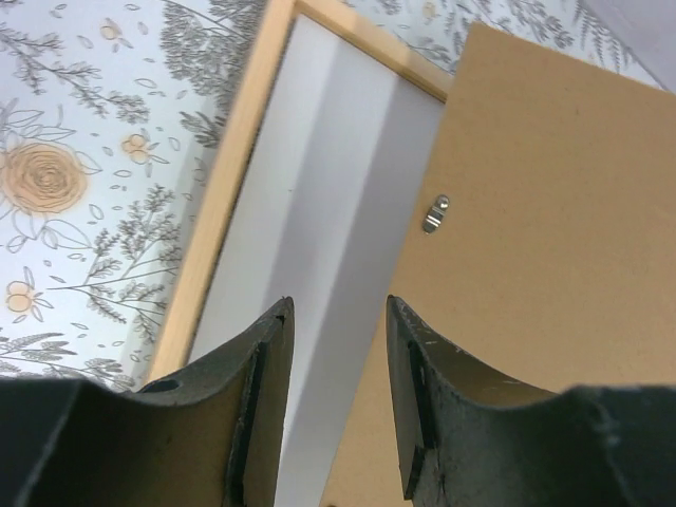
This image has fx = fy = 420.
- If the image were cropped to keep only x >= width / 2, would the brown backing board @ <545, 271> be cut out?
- no
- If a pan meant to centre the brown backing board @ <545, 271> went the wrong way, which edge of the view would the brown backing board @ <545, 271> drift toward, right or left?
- right
